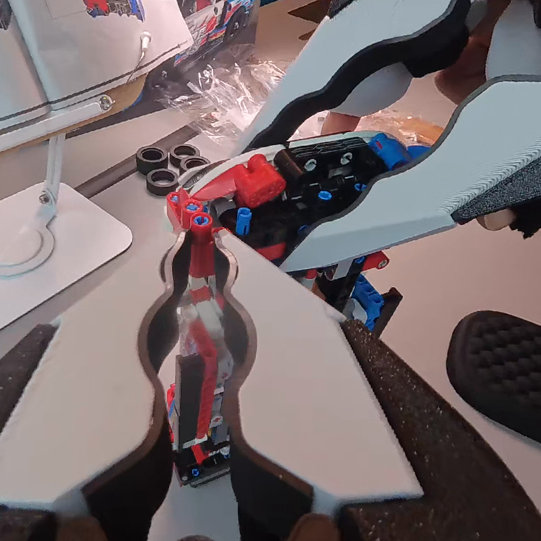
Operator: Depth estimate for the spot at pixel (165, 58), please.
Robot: Somewhere near 0.492 meters.
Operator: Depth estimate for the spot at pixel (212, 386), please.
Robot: Somewhere near 0.215 meters.
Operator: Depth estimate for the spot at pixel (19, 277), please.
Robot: Somewhere near 0.439 meters.
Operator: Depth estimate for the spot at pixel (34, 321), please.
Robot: Somewhere near 0.410 meters.
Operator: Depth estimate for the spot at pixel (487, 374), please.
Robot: Somewhere near 0.438 meters.
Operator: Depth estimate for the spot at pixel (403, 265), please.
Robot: Somewhere near 0.555 meters.
